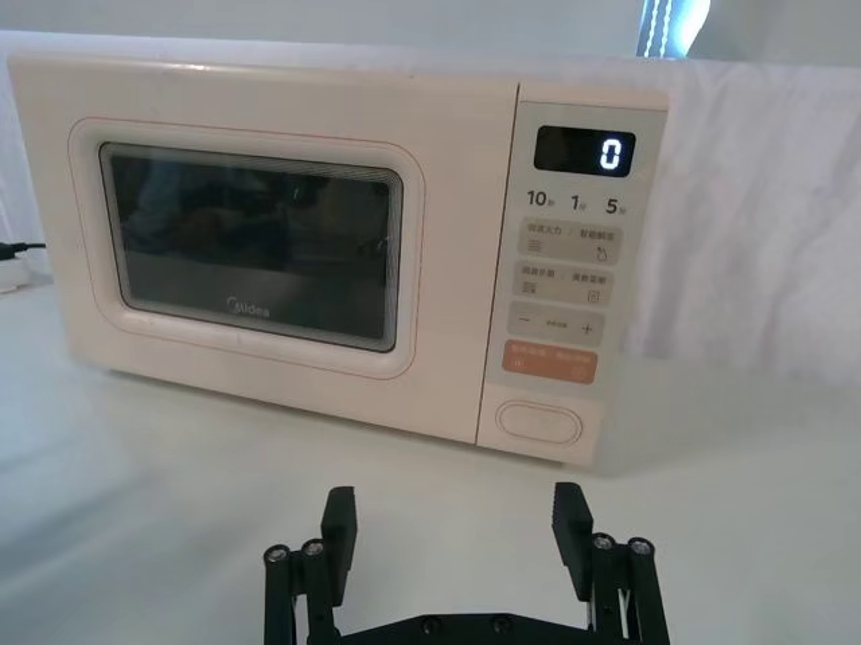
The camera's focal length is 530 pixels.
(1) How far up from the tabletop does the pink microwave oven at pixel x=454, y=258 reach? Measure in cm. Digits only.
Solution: 24.4
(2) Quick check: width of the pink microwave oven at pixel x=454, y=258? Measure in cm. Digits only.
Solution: 23.4
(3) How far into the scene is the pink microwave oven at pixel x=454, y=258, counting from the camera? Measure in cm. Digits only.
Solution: 33.1
